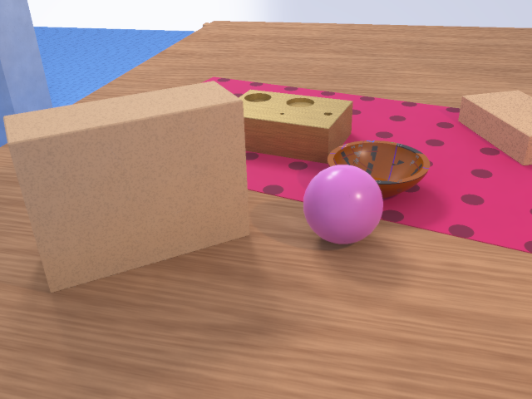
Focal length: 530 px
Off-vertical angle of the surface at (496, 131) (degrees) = 0
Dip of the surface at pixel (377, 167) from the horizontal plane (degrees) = 41
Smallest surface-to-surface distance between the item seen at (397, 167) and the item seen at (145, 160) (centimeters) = 8.0
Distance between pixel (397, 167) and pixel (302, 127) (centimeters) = 9.2
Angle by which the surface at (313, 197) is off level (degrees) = 63
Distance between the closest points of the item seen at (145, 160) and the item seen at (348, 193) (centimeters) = 3.8
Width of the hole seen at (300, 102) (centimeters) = 2.8
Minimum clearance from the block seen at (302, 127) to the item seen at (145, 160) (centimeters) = 10.1
